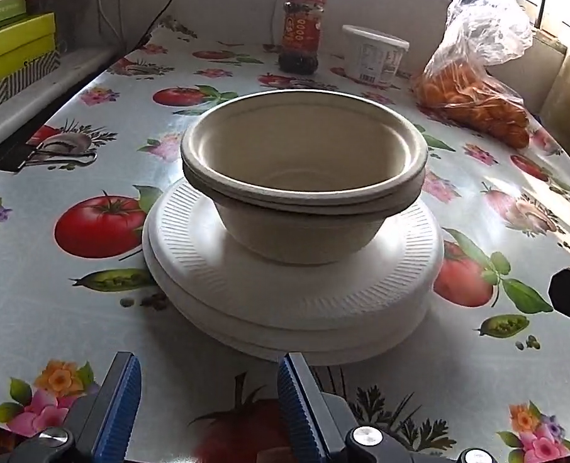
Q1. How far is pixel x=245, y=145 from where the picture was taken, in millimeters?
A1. About 236 mm.

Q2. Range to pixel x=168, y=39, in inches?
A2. About 26 in.

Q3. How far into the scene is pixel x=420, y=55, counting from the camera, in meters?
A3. About 0.73 m.

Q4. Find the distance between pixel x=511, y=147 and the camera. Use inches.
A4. About 21 in.

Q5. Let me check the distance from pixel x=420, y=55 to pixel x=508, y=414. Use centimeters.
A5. About 75 cm.

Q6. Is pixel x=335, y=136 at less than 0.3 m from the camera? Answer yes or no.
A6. Yes.

